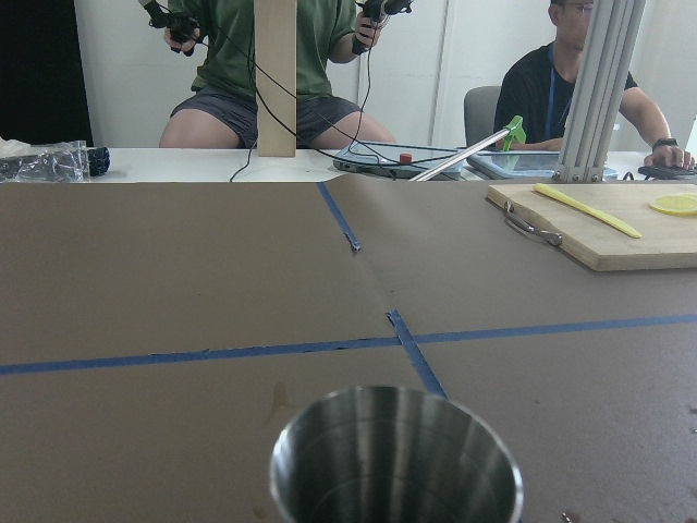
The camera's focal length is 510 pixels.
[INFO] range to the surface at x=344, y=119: 153.9 cm.
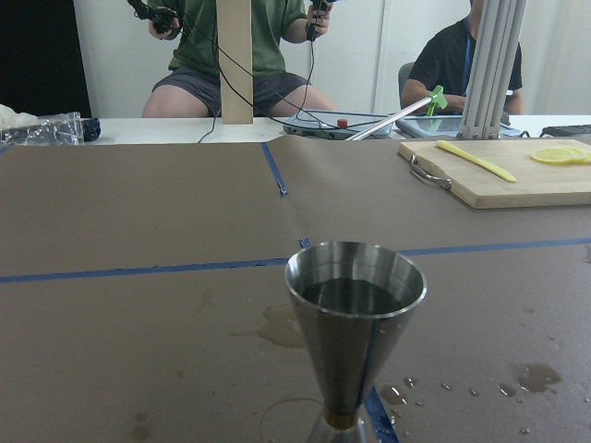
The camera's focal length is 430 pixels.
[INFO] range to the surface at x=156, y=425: 22.4 cm.
